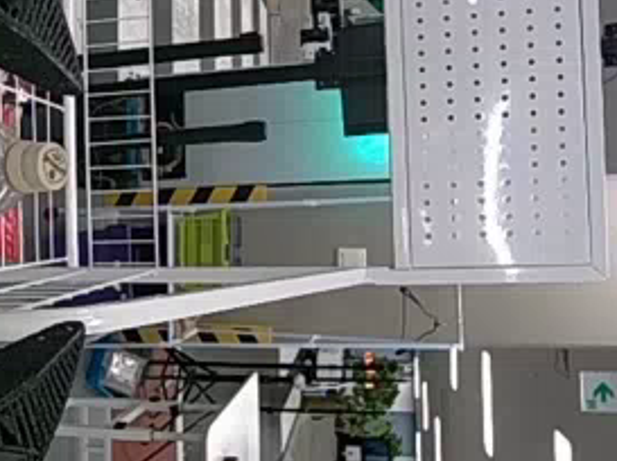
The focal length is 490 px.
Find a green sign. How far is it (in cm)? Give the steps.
Location: (602, 392)
Edges: (603, 371), (603, 412)
Apparent size = 412 - 371 = 41 px
Real size ~ 22.4 cm
Depth = focal length * real size / apparent size = 490 * 22.4 / 41 = 267.7 cm
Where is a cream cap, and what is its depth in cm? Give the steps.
Location: (37, 166)
Edges: (37, 143), (37, 190)
Apparent size = 190 - 143 = 47 px
Real size ~ 2.8 cm
Depth = focal length * real size / apparent size = 490 * 2.8 / 47 = 29.2 cm
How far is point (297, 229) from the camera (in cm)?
214.2
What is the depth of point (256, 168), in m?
2.205
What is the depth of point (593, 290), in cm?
192.7
